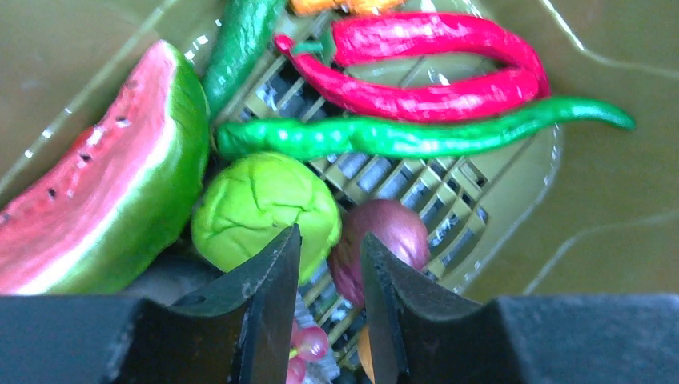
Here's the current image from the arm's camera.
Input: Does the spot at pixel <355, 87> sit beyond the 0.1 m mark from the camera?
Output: yep
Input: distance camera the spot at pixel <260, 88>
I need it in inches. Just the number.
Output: 8.2
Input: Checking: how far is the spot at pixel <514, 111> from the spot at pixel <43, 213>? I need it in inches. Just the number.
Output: 9.7
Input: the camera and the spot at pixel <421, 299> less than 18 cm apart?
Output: yep
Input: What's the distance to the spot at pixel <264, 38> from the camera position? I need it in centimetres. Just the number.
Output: 18.1
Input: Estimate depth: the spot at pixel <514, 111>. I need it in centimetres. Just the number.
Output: 20.5
